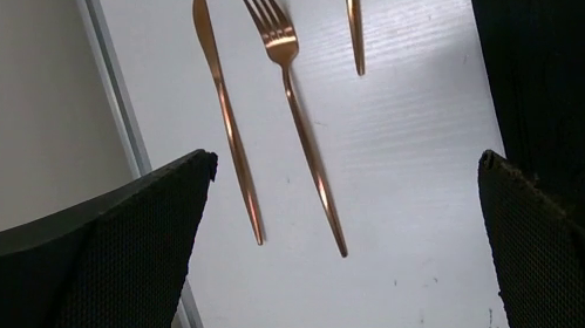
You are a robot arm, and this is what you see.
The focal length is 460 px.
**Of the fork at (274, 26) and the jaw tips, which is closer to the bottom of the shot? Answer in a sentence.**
The jaw tips are closer to the bottom edge than the fork at (274, 26).

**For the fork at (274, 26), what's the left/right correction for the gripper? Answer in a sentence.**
That's 2.2 inches to the left.

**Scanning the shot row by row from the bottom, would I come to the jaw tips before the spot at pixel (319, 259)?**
No.

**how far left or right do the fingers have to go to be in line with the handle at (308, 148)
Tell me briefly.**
About 1.3 inches to the left.

